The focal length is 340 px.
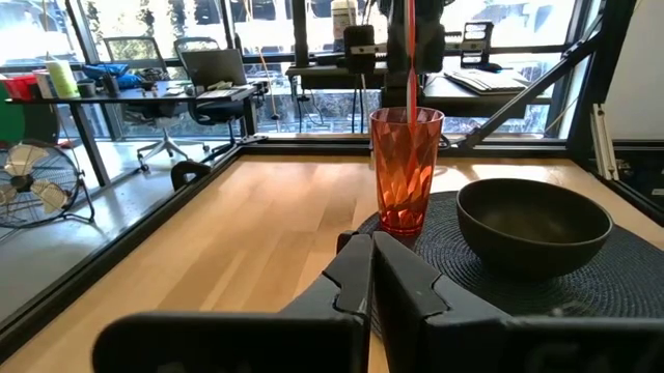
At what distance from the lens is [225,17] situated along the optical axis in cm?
296.4

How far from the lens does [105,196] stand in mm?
2417

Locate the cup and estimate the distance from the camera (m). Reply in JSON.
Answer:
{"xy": [404, 170], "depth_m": 0.423}

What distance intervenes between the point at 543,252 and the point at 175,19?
11.617ft

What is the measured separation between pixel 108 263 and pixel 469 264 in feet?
1.45

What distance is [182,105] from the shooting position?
223.1cm

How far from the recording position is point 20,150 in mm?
2046

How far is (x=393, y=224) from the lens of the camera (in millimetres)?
466

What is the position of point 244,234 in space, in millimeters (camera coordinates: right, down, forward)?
(-131, 65, 484)

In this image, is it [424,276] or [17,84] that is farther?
[17,84]

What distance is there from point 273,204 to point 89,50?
3.58m

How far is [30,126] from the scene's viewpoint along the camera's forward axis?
7.474 feet

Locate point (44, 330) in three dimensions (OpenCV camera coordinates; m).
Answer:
(-0.290, 0.140, 0.332)

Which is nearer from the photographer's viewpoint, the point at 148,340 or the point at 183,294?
the point at 148,340

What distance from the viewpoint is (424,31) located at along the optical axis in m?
0.40

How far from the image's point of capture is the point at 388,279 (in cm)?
7.8

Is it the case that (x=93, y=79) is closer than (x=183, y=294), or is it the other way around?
(x=183, y=294)

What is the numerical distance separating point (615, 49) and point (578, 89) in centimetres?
9.6
